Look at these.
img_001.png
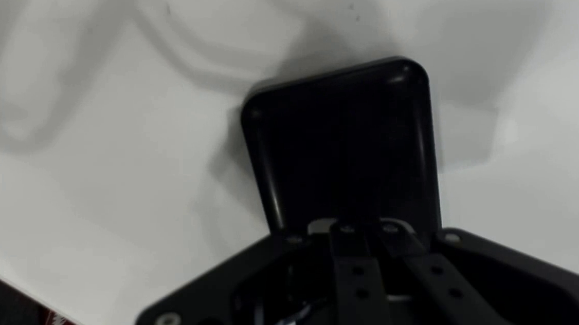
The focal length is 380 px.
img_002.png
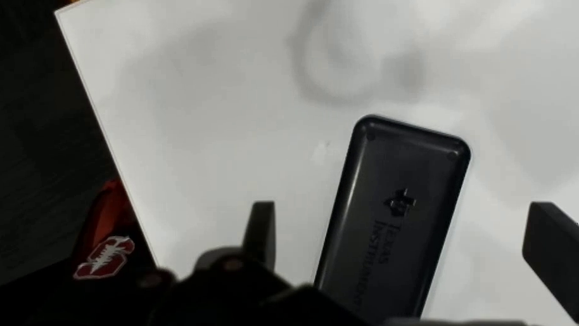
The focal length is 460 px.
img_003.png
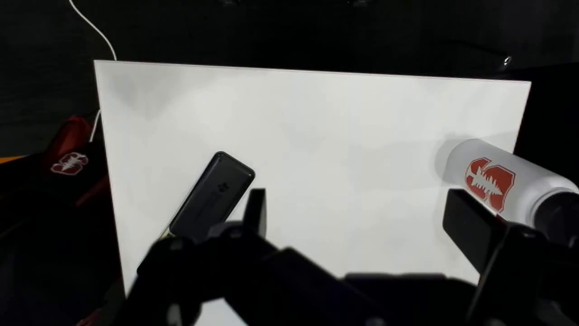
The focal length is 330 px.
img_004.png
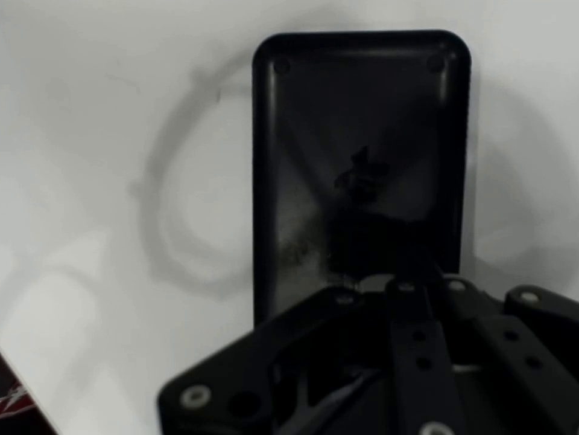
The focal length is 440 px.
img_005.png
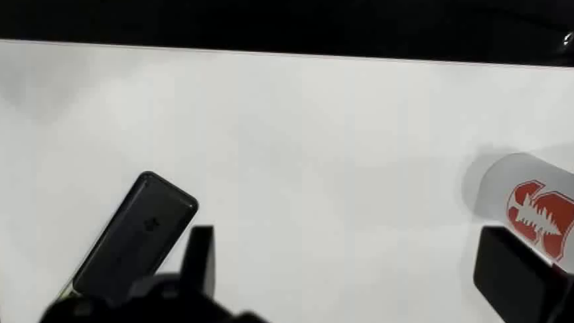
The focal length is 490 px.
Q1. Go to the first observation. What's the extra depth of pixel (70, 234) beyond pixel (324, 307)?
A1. Approx. 10.1 centimetres

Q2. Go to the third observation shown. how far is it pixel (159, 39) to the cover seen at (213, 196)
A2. Approx. 92.9 centimetres

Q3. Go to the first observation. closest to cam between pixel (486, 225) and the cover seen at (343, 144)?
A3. The cover seen at (343, 144)

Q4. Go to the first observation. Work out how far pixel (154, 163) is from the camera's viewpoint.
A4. Approx. 18.4 centimetres

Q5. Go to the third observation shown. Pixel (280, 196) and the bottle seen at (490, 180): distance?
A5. Approx. 35.7 centimetres

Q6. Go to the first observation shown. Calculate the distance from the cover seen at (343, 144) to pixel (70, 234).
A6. Approx. 14.9 centimetres

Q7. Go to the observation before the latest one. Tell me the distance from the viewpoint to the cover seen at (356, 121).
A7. Approx. 16.4 centimetres

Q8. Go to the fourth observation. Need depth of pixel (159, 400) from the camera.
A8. Approx. 8.5 centimetres

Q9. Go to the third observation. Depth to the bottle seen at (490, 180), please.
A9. Approx. 51.6 centimetres

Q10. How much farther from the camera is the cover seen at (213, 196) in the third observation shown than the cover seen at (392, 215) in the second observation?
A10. 28.8 centimetres

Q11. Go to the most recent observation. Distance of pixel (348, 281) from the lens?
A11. Approx. 66.7 centimetres

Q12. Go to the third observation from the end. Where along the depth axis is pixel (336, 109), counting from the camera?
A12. Approx. 58.8 centimetres

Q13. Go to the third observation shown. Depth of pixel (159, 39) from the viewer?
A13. Approx. 128.4 centimetres

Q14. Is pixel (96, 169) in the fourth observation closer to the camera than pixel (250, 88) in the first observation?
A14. No

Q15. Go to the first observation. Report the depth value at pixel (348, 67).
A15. Approx. 17.2 centimetres

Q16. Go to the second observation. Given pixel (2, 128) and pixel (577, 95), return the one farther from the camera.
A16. Pixel (2, 128)

